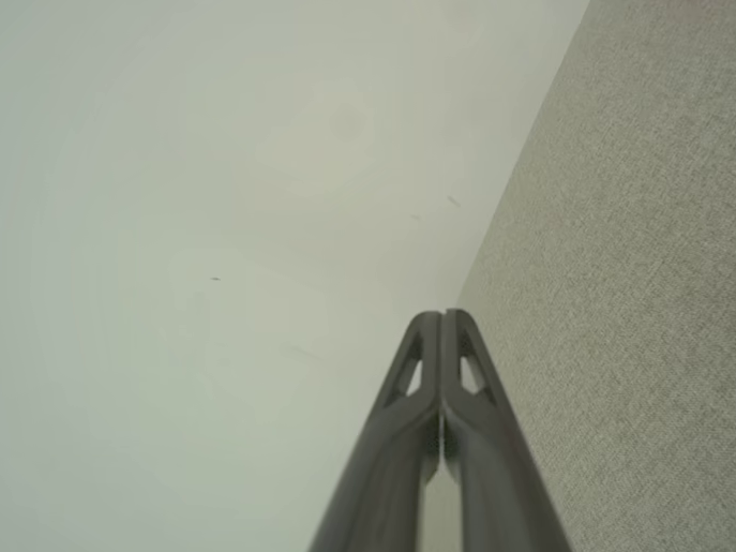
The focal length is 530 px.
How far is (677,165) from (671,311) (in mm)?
67

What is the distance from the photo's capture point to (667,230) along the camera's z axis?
8.00 inches

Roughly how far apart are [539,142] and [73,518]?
0.887 m

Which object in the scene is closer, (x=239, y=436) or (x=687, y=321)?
(x=687, y=321)

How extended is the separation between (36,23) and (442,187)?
420 millimetres

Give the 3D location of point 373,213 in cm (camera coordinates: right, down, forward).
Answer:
(0.7, -7.3, 62.7)

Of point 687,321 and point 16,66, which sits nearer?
point 687,321

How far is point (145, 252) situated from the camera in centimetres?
66.8

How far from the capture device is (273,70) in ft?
1.863

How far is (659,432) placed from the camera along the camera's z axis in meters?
0.178

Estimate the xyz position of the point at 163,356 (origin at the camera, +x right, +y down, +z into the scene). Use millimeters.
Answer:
(-265, 106, 734)

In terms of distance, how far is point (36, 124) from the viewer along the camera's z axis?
1.983ft

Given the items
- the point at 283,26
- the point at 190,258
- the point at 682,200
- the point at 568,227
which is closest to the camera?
the point at 682,200

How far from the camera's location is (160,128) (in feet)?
1.977

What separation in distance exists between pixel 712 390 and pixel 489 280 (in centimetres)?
25.6

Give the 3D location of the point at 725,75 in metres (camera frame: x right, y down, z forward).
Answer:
(0.143, -0.082, 0.195)

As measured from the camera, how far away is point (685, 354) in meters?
0.175

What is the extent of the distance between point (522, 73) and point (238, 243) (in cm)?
37.5

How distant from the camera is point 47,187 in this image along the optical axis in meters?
0.635

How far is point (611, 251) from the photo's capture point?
0.242m

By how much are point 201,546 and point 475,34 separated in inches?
34.67

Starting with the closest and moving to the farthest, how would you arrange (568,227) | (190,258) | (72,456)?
(568,227) → (190,258) → (72,456)

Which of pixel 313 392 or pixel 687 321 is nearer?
pixel 687 321
